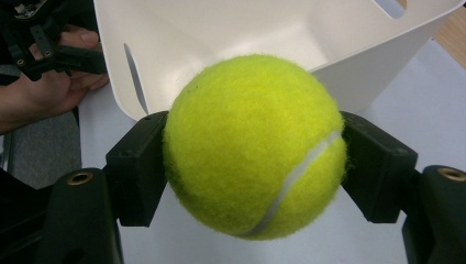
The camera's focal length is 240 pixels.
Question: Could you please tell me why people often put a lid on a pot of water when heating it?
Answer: A lid keeps the heat in, so the water boils sooner and less energy is used.

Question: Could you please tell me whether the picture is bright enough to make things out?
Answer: Yes, the scene is lit well enough to make out the main things clearly, although the left edge is rather dark.

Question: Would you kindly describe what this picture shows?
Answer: A yellow-green tennis ball is held between the black jaws of a gripper, with a white plastic container on a pale surface behind it.

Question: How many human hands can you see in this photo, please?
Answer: I can see one hand, at the left edge.

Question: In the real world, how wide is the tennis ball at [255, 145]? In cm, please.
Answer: Approximately 5.9 centimeters.

